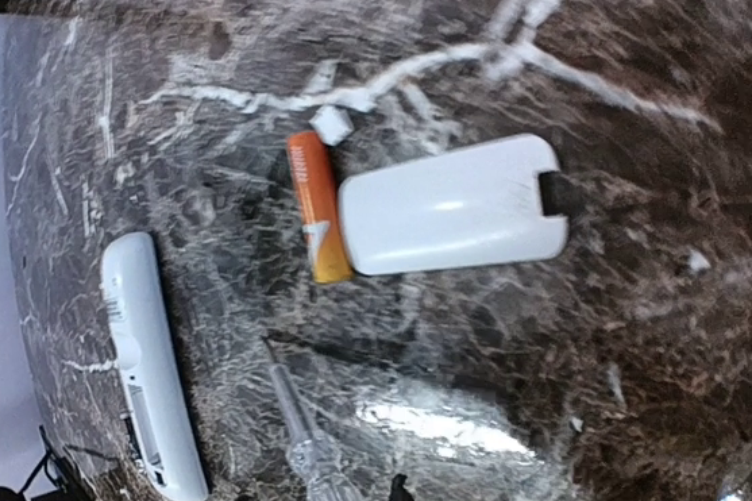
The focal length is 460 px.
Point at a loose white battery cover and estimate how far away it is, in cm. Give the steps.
Location: (448, 207)
Edges: (443, 155), (461, 268)
Size in the image = sqrt((461 - 443)^2 + (268 - 155)^2) = 114 px
True size: about 2.7 cm
Depth = focal length * true size / size in the image = 460 * 2.7 / 114 = 10.9 cm
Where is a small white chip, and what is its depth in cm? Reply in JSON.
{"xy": [331, 123], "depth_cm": 12.4}
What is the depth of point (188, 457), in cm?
21.0
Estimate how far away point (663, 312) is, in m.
0.076
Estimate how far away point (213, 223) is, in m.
0.178
